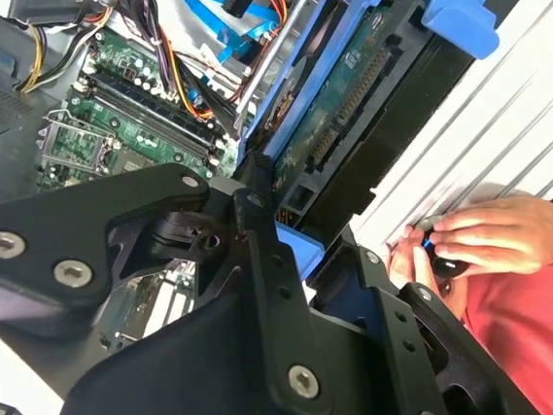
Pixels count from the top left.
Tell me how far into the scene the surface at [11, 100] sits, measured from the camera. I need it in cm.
Around 35.7 centimetres.
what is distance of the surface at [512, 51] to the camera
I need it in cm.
It's 39.9 centimetres away.
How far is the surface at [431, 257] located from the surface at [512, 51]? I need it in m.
About 0.233 metres apart.
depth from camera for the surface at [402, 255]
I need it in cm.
Estimated at 47.6 centimetres.
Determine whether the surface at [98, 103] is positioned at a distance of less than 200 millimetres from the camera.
no
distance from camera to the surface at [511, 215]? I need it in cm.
Around 42.4 centimetres.
